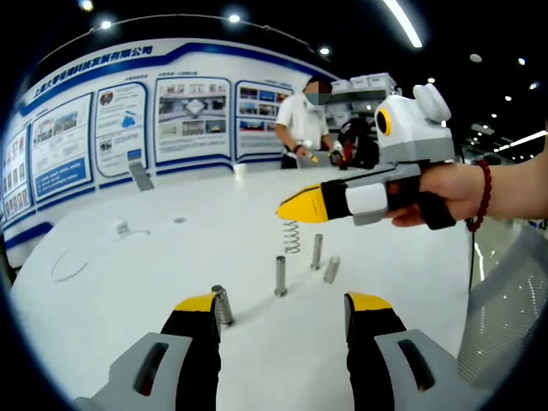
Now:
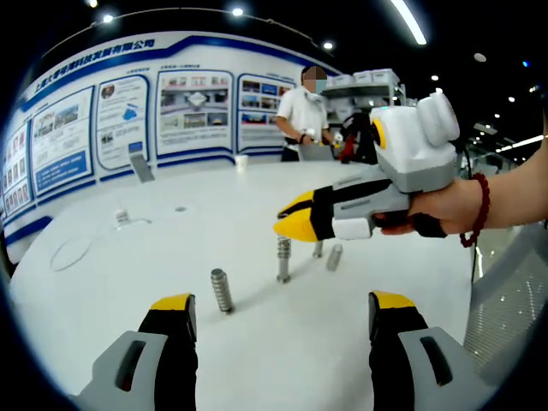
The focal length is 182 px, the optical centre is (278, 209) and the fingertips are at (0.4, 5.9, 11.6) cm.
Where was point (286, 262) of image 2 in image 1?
[283, 276]
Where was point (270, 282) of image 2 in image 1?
[268, 297]
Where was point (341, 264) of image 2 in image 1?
[338, 276]
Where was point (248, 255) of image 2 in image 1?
[247, 269]
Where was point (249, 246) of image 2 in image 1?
[248, 259]
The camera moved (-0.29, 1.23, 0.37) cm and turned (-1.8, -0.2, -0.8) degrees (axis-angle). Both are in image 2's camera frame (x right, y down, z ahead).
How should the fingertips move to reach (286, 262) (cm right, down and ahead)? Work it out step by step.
Same point in image 1: (283, 276)
Lens distortion: small
Corrected for the turn = (283, 276) rotated by (1.8, 0.2, 0.8) degrees = (283, 270)
Shift in y = 270 - 262 = 8 px, too small to triangulate
Depth by eye ~ 20.7 cm
Right of the camera ~ 0.9 cm
Down from the camera ~ 6.2 cm
Offset = (right, down, depth) - fingertips = (0.9, 6.2, 20.7) - (0.4, 5.9, 11.6) = (0.5, 0.3, 9.1) cm
Would closing now pinch that exact spot? no
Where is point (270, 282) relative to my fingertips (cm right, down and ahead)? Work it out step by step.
Same point in image 1: (268, 297)
Lens distortion: small
Corrected for the turn = (268, 297) rotated by (1.8, 0.2, 0.8) degrees = (268, 290)
Shift in y = 290 - 282 = 8 px, too small to triangulate
Depth by eye ~ 21.8 cm
Right of the camera ~ -1.1 cm
Down from the camera ~ 9.3 cm
Offset = (right, down, depth) - fingertips = (-1.1, 9.3, 21.8) - (0.4, 5.9, 11.6) = (-1.5, 3.4, 10.2) cm
Would closing now pinch that exact spot? no
